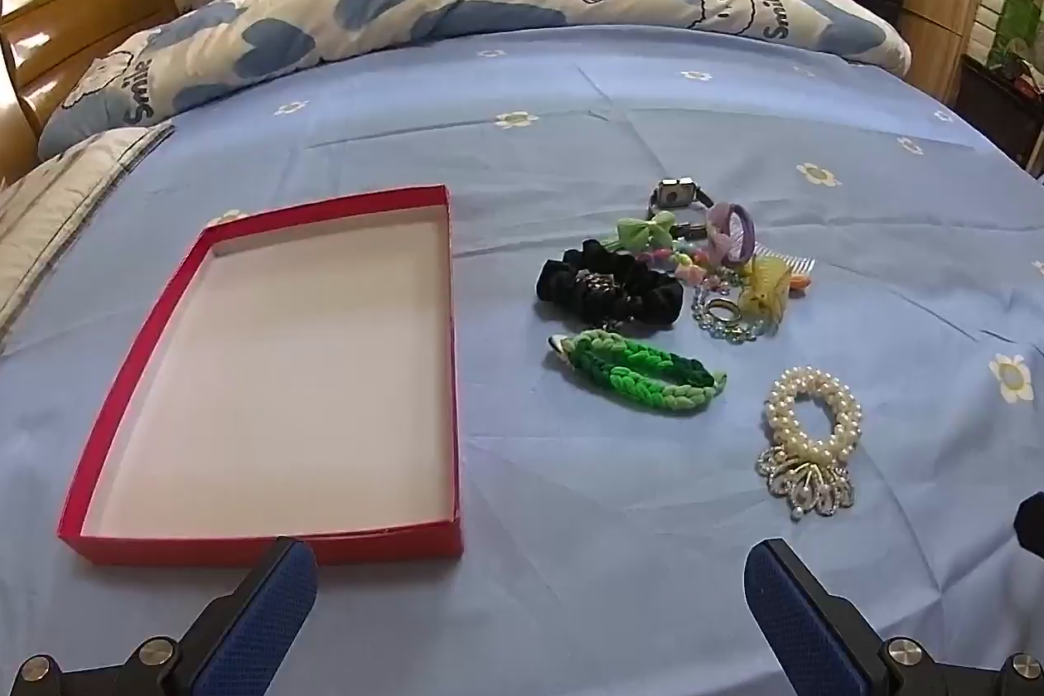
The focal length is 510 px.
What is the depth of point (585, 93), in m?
0.55
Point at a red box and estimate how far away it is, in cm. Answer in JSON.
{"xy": [286, 388], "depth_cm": 26.3}
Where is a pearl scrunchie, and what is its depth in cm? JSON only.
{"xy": [805, 471], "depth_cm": 21.4}
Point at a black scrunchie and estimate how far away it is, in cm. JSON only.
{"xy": [645, 294], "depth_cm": 28.7}
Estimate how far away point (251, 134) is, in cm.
53.0
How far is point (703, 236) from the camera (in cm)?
35.6
